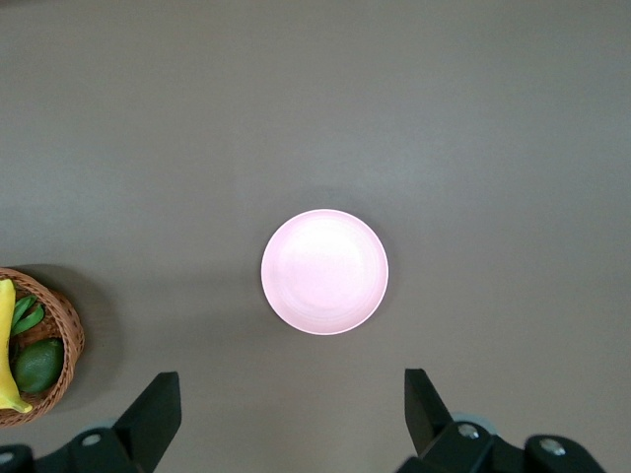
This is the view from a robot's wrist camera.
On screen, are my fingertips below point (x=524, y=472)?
No.

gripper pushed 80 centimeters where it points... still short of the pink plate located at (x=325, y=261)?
no

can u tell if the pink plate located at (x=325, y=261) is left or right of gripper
That's right.

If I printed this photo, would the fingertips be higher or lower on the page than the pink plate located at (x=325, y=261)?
The fingertips are lower in the photo.

